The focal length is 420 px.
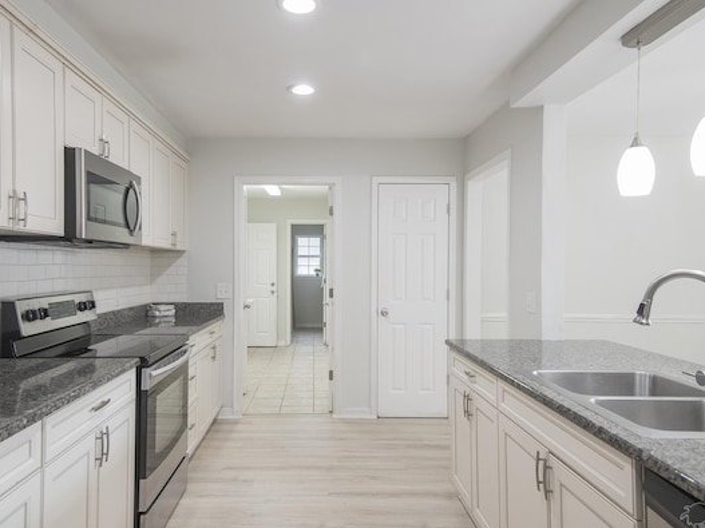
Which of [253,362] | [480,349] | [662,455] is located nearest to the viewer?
[662,455]

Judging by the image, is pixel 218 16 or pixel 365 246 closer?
pixel 218 16

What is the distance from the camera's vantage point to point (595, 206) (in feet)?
12.9

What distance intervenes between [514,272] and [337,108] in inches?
66.1

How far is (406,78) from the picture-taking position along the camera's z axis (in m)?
2.58

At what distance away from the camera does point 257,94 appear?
109 inches

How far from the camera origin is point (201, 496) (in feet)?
7.85

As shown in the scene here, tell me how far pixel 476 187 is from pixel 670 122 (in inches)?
61.8

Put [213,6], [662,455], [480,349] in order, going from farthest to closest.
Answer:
[480,349] → [213,6] → [662,455]

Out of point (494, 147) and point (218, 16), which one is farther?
point (494, 147)

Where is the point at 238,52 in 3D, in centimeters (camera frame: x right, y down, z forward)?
(-61, -113, 223)

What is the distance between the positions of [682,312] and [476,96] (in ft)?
9.39

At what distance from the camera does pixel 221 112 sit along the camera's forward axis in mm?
3088

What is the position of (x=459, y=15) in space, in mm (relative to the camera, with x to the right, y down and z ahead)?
(478, -1119, 1926)

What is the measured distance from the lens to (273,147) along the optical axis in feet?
12.2

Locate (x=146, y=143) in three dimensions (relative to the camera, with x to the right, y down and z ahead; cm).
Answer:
(-132, -77, 262)

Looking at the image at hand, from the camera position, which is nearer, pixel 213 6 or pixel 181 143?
pixel 213 6

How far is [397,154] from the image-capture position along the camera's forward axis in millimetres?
3808

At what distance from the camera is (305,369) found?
5.42 m

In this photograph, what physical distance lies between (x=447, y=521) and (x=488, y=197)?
2854mm

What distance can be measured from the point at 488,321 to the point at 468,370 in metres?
2.01

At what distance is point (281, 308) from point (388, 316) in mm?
3571

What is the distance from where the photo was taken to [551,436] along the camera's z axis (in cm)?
138
